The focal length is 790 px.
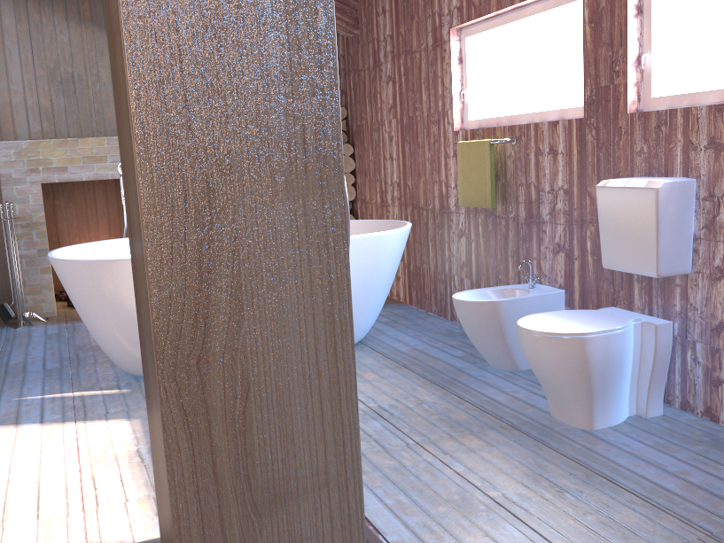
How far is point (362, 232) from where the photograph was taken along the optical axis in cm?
492

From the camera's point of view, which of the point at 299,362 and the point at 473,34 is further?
the point at 473,34

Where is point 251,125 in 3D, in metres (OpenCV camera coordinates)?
(-0.13, -0.18, 0.95)

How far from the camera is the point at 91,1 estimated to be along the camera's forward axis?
589 centimetres

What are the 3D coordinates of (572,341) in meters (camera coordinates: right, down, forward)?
(0.75, 0.25, 2.81)

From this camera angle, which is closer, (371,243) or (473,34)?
(371,243)

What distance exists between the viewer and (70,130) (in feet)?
19.5

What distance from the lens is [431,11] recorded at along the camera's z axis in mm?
4767

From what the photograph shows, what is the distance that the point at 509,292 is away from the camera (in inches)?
153

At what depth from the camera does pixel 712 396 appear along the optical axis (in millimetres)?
2923

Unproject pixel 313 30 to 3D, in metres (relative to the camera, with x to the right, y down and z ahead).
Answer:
(-0.06, -0.30, 0.97)

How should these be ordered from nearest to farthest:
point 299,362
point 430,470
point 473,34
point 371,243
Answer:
1. point 299,362
2. point 430,470
3. point 371,243
4. point 473,34

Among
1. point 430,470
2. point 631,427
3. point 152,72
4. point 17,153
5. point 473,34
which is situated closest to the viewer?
point 152,72

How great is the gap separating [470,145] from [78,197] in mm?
4251

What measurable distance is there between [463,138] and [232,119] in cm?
372

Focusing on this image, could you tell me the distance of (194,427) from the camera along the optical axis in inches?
38.4

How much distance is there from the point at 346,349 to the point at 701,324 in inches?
90.9

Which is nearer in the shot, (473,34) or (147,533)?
(147,533)

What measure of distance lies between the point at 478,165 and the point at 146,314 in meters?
3.40

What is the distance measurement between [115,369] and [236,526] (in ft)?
11.1

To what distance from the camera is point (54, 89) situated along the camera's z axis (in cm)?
587

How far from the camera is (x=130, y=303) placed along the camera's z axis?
12.1 feet

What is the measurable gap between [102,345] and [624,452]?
2.53m
